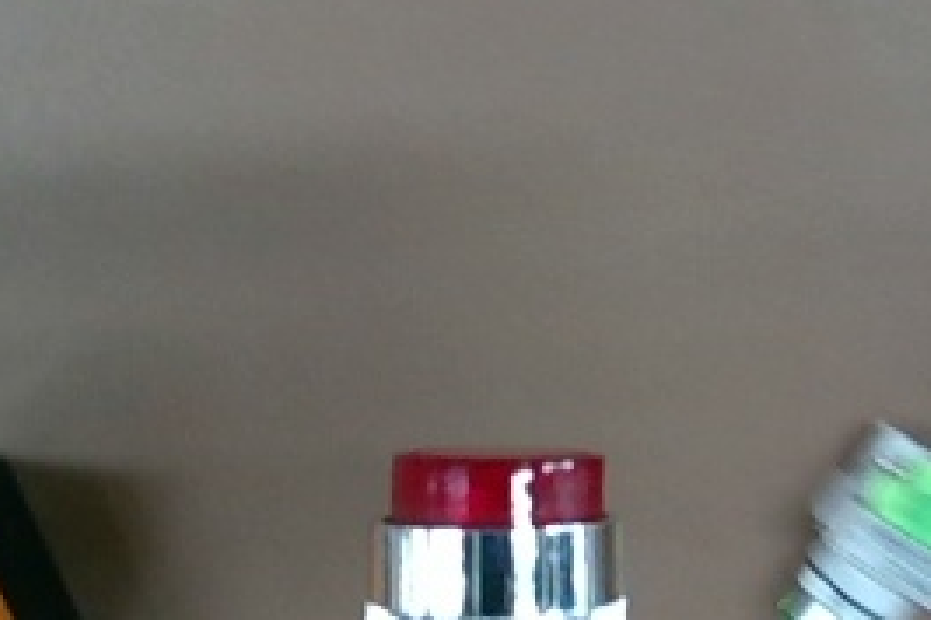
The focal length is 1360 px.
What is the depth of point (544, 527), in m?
0.143
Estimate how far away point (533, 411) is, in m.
0.390
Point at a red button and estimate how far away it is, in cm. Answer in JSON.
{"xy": [442, 488], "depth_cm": 14.3}
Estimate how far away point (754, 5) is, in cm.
36.4
